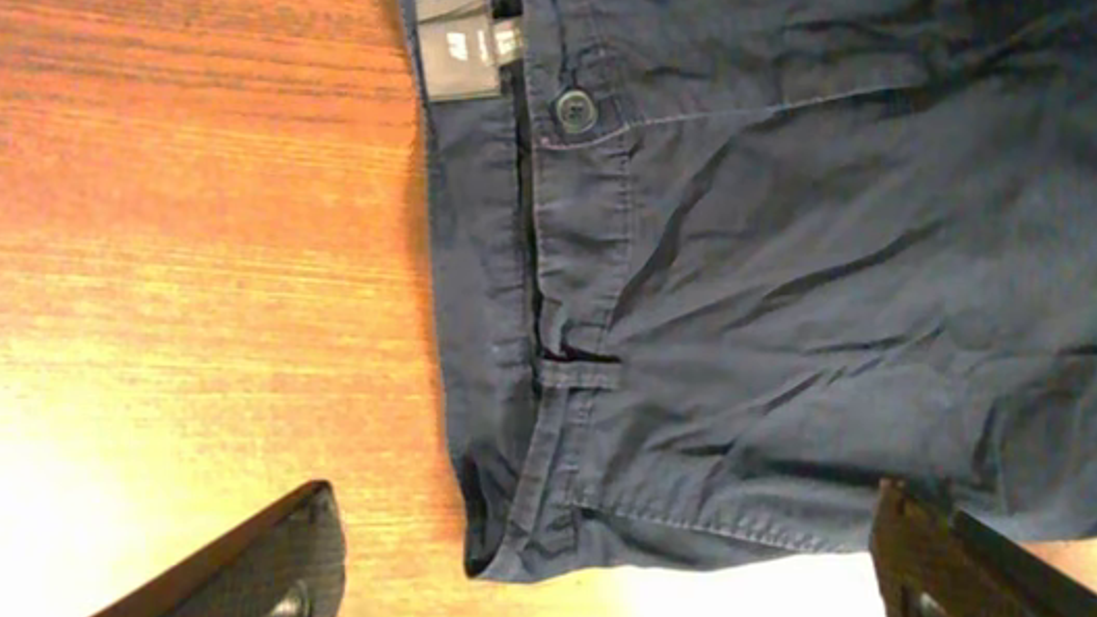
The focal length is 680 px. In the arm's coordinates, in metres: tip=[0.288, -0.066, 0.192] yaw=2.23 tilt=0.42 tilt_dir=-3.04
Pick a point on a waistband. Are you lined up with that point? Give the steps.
Waistband: pixel (491, 316)
Spot straight below the gripper: (503, 310)
Error right in the picture ≈ -0.005 m
Error up in the picture ≈ -0.003 m
Picture right, in the arm's axes = (cos(yaw), sin(yaw)) = (cos(2.23), sin(2.23)) = (-0.612, 0.790)
Picture up, in the arm's axes = (-sin(yaw), cos(yaw)) = (-0.790, -0.612)
Move = error right * picture right + error up * picture up = -0.005 * (-0.612, 0.790) + (-0.003) * (-0.790, -0.612) = (0.005, -0.002) m
New position = tip + move = (0.288, -0.066) + (0.005, -0.002) = (0.293, -0.068) m
Length of the move = sqrt(0.005^2 + (-0.002)^2) = 0.005 m
Lined up (within 0.02 m)? 0.005 < 0.02, so yes
